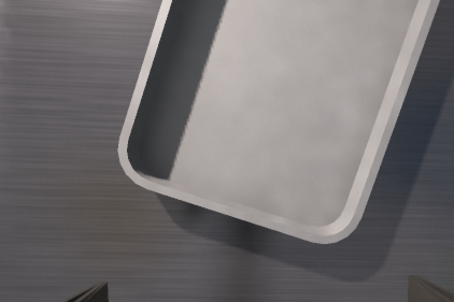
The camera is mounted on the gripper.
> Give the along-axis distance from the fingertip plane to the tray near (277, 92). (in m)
~0.068 m
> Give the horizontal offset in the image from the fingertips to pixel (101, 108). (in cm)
Left 9.0 cm
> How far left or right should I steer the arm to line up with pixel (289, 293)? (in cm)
Right 1.8 cm
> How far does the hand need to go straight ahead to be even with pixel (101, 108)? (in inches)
~2.7 in
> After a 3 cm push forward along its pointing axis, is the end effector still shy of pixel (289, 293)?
Yes
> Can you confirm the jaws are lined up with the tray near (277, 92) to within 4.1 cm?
No
